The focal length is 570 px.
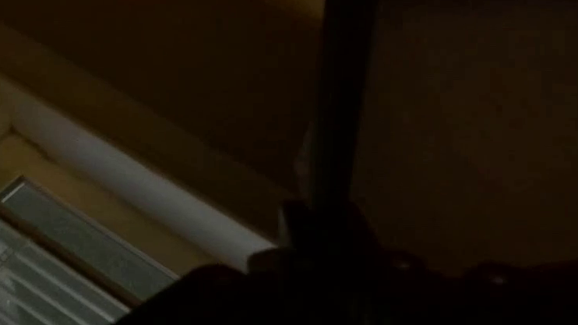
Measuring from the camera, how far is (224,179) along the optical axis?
658mm

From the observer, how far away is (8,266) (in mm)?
593

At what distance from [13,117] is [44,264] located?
217 millimetres

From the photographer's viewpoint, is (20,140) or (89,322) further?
(20,140)

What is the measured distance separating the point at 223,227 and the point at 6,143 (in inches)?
12.71

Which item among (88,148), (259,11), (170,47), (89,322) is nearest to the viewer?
(89,322)

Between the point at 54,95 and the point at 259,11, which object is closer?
the point at 54,95

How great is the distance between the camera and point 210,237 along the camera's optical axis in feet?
2.15

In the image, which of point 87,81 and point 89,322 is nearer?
point 89,322

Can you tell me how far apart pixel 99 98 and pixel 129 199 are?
0.442 feet

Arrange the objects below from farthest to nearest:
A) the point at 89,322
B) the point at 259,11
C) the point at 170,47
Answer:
the point at 259,11 → the point at 170,47 → the point at 89,322

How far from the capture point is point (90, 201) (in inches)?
27.07

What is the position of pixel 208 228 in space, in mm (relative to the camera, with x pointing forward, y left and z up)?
(649, 93, -76)

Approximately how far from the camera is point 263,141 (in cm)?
76.0

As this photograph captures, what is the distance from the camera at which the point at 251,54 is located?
86.5 cm

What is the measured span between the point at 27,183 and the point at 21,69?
0.15 metres

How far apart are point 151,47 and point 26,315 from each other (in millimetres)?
425

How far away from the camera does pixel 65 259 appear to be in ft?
2.03

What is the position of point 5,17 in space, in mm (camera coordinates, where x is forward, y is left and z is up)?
(792, 414, 212)

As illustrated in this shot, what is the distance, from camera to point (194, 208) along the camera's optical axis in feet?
2.10

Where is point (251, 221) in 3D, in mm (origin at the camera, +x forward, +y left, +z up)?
(621, 42, -65)

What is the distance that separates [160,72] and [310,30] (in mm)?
268

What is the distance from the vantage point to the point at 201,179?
647mm
